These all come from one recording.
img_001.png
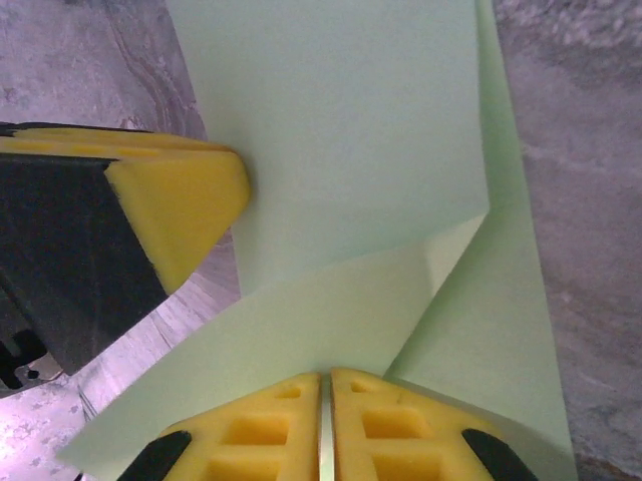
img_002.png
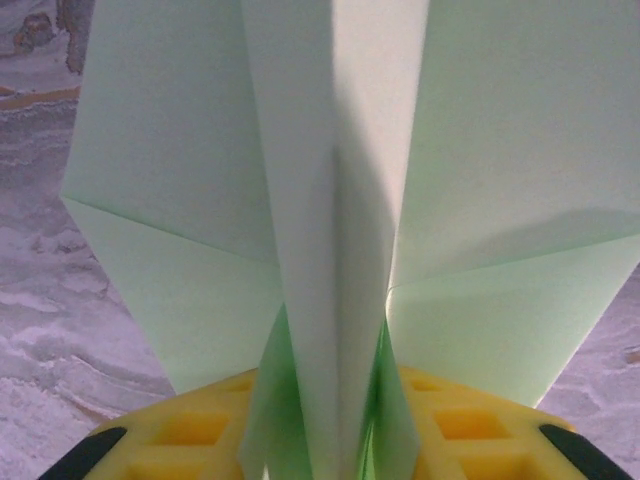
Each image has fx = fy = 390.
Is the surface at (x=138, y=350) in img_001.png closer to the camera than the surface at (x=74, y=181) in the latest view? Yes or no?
no
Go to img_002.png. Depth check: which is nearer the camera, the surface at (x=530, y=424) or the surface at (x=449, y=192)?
the surface at (x=530, y=424)
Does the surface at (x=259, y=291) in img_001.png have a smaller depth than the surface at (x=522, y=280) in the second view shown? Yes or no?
no
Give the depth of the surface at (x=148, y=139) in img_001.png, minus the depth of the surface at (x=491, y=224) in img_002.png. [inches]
1.3 inches
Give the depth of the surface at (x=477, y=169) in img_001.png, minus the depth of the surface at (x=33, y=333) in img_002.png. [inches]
-1.0 inches
